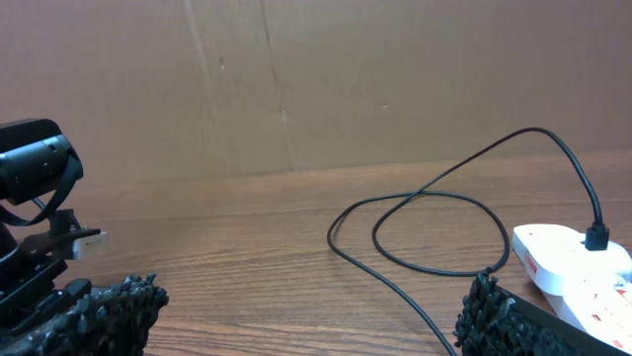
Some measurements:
Camera distance of the plug at [597, 232] in inches? Reply in plain English. Estimated at 10.6in.
How far apart sideways are the gripper tips and the plug at [597, 232], and in what direction in inches? Reply in plain English. It comes to 9.5in to the right.
